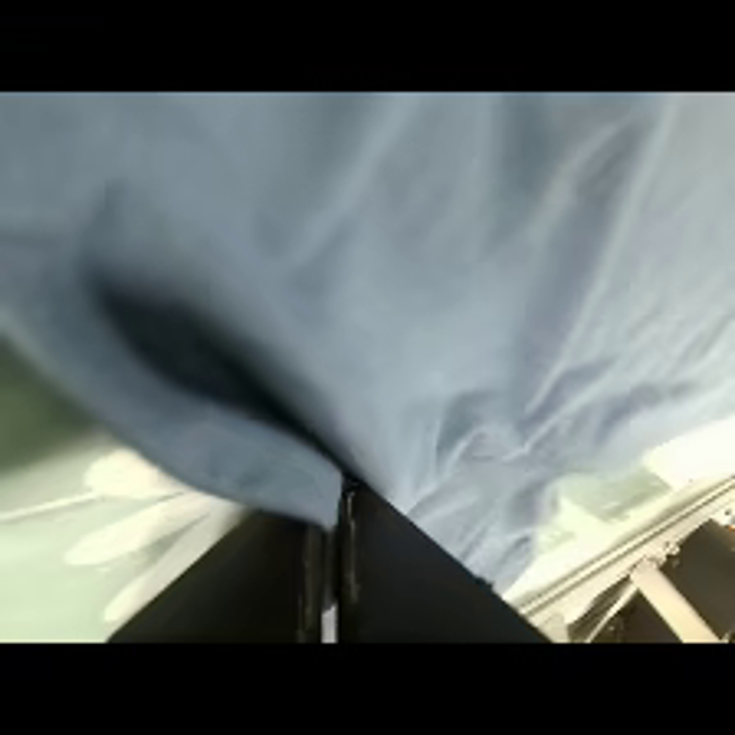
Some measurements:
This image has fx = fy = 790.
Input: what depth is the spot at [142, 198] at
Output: Somewhere near 0.116 metres.
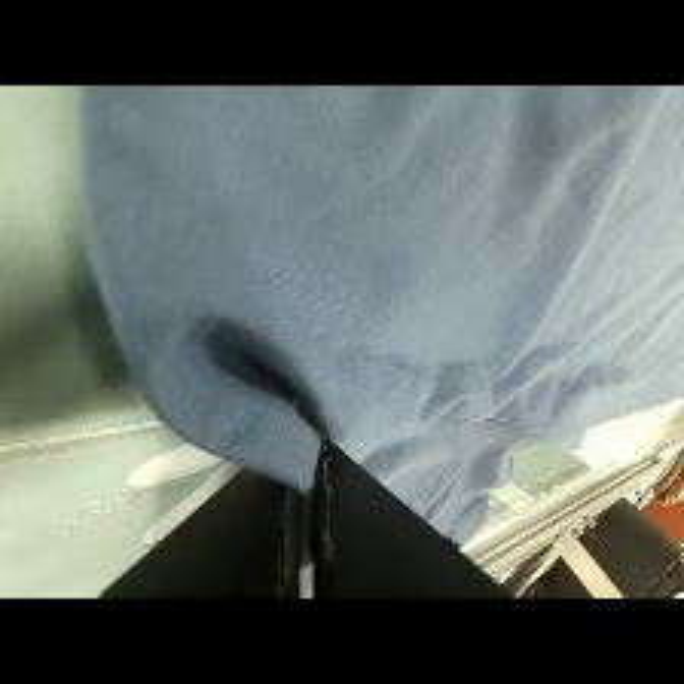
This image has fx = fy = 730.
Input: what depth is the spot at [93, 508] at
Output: Somewhere near 0.165 metres.
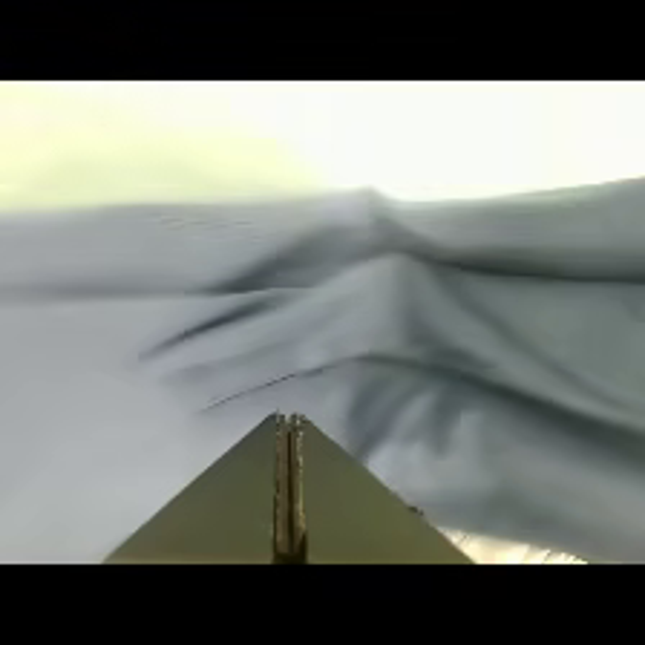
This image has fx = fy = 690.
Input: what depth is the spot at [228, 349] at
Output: Somewhere near 0.288 metres.
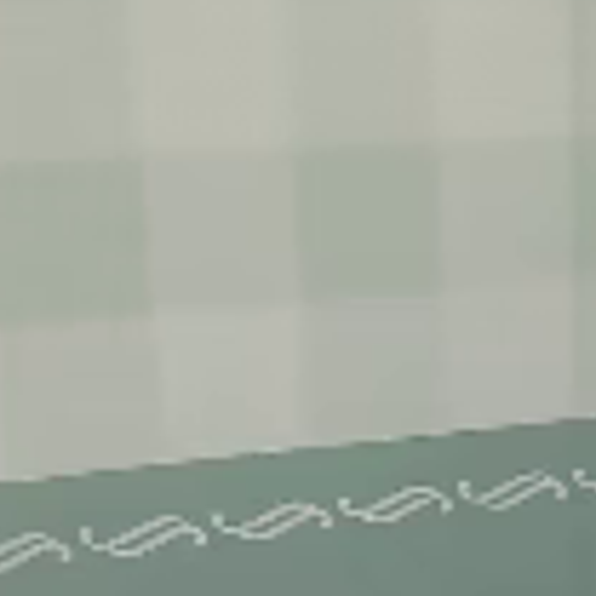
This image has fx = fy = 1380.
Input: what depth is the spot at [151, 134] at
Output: Somewhere near 0.353 metres.
